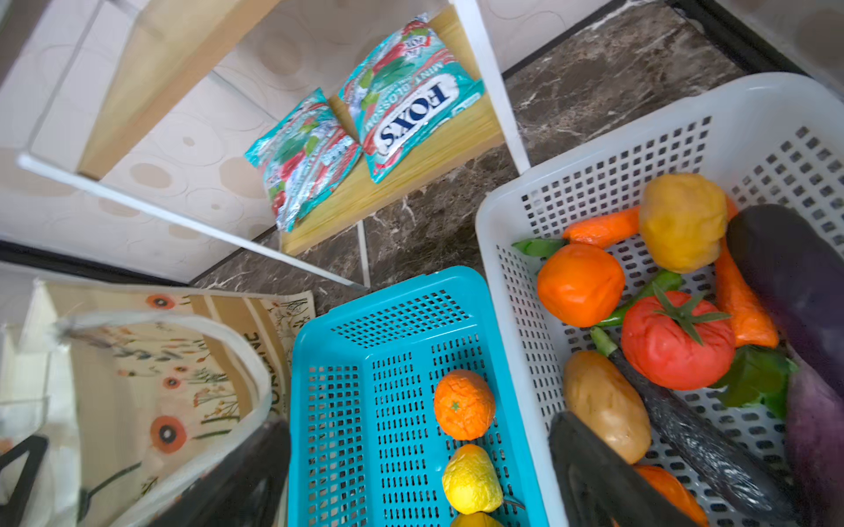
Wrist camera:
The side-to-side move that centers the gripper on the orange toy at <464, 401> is five centimetres to the right.
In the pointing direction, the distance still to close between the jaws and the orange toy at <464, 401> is fifteen centimetres.
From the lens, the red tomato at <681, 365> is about twenty-two centimetres away.
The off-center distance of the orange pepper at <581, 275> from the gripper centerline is fifteen centimetres to the right.
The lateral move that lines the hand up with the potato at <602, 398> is fifteen centimetres to the right.
